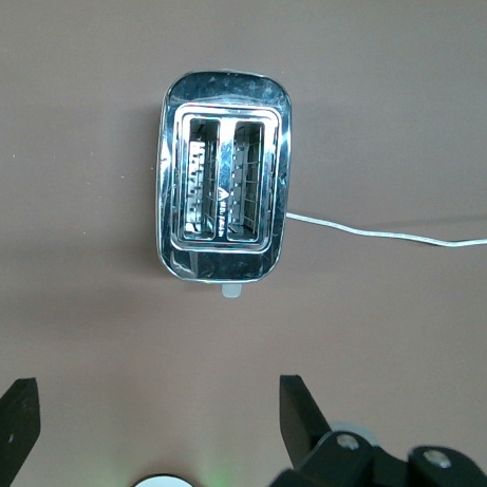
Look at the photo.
**Question:** check: width of the toaster < 8 cm?
**Answer:** No.

**Question:** How long is the toaster please? Round it.
**Answer:** 24 cm.

**Question:** Need depth of the toaster from the camera. Round it.
**Answer:** 48 cm.

